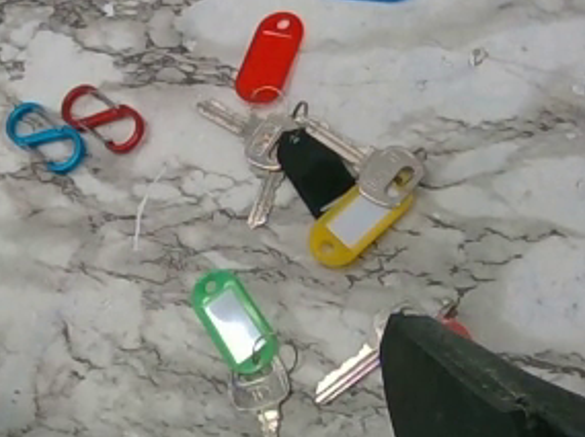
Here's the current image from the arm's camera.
Which way would a fan aimed from the red clip near x=118, y=113 at the green tag near x=241, y=331 push the air, left or right as seen by the camera? Answer: right
In a horizontally flipped copy of this image, which side of the green tag near x=241, y=331 would the red clip near x=118, y=113 be on, right or left? Answer: right
